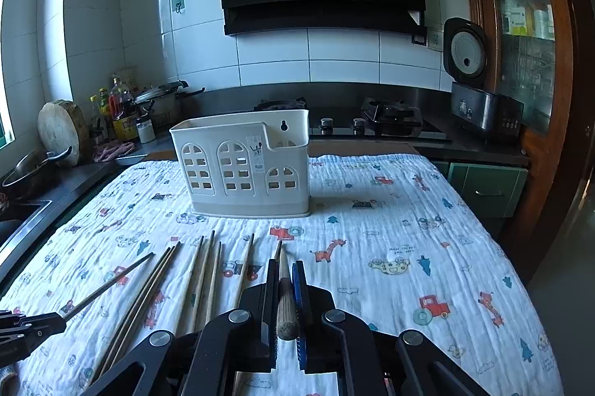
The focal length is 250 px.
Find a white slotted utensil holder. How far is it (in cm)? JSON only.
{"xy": [244, 168], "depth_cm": 33.9}
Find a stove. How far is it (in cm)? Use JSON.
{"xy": [390, 118], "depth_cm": 83.9}
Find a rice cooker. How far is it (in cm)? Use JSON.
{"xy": [468, 53], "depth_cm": 73.3}
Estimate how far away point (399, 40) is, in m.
0.903
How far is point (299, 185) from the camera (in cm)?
34.9
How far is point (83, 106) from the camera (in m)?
0.802
